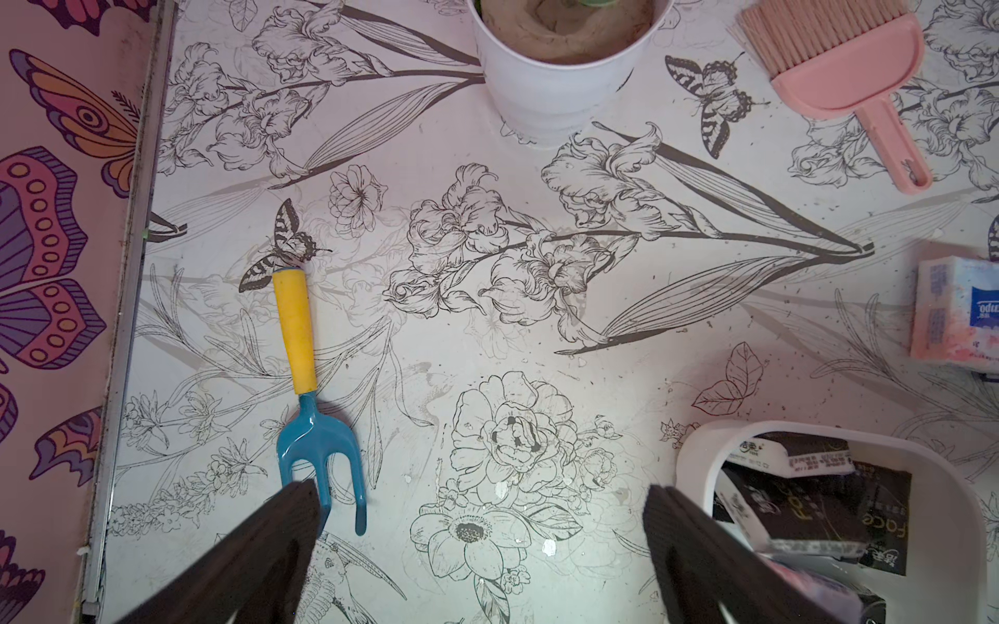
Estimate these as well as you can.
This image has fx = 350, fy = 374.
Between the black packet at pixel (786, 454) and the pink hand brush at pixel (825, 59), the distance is 31.2 centimeters.
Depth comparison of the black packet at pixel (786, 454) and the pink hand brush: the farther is the pink hand brush.
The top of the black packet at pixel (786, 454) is 5.9 centimeters above the table.
